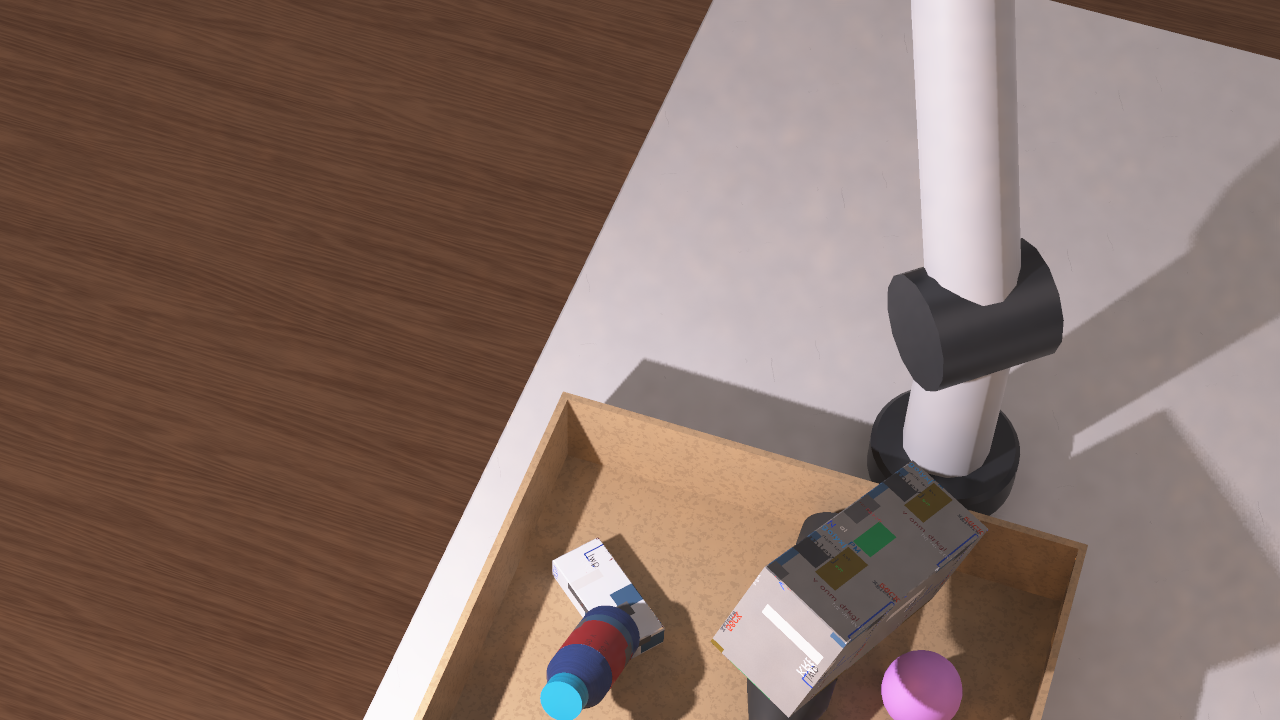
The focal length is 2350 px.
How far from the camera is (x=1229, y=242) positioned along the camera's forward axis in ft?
6.422

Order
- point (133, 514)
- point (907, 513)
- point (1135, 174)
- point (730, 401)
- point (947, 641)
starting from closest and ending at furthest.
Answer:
point (907, 513), point (947, 641), point (730, 401), point (1135, 174), point (133, 514)

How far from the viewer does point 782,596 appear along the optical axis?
4.921 ft

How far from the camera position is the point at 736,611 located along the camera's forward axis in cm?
152.6

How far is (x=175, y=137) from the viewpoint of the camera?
3.153 metres

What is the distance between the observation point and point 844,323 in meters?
1.894

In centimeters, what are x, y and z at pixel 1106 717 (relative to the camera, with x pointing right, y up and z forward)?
(33.4, -25.6, 168.0)

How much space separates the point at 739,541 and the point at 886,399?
18.2 cm

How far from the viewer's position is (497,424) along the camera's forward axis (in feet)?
9.439

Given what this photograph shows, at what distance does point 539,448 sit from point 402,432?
3.829 ft

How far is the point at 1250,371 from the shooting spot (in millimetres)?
1875

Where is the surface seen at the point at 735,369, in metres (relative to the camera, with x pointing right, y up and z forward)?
(0.076, -0.008, 1.863)

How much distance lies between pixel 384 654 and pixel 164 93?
94.5 centimetres

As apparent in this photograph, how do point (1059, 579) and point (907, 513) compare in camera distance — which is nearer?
point (907, 513)

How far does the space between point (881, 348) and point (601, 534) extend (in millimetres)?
288

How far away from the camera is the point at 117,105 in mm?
3186

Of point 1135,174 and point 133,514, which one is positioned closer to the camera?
point 1135,174

